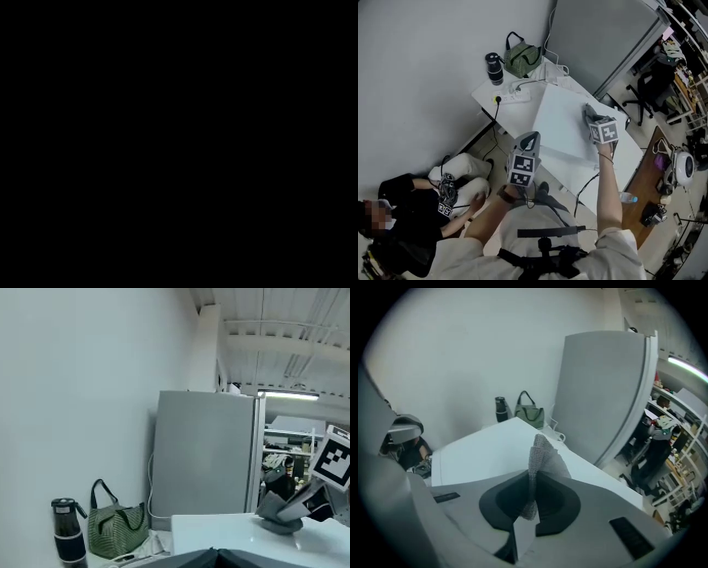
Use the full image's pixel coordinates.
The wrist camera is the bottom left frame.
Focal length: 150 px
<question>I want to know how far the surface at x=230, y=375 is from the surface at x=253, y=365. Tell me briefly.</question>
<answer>About 2.4 feet, straight-line.</answer>
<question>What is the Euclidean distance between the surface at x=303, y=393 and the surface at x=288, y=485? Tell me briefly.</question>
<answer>roughly 7.9 feet</answer>
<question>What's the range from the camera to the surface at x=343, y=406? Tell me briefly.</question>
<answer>I'd say 9.0 feet.</answer>
